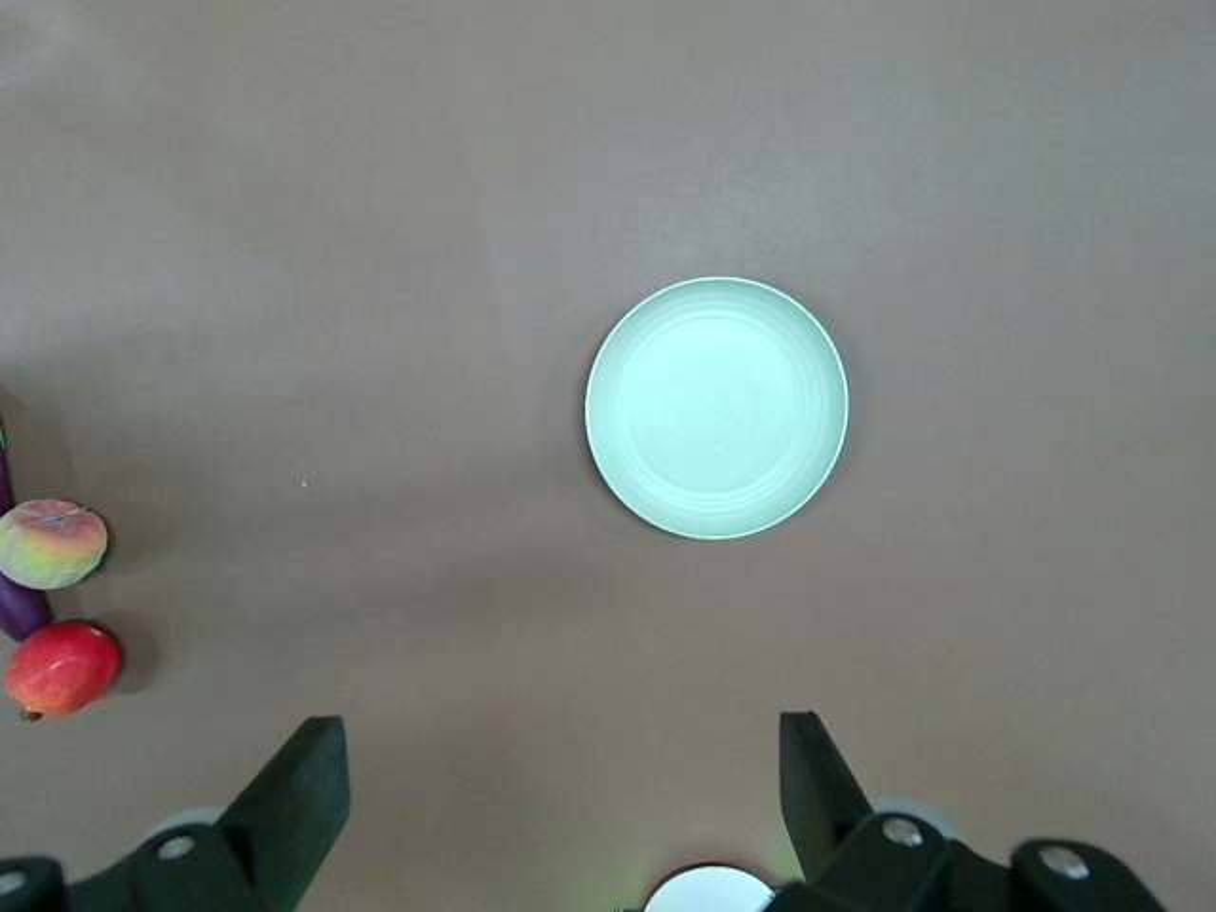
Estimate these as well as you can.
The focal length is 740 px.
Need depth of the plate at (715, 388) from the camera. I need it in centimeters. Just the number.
64.3
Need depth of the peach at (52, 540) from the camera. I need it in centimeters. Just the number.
61.0
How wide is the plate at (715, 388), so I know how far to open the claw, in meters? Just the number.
0.224
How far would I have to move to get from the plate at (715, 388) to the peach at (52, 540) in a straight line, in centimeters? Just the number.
57.5
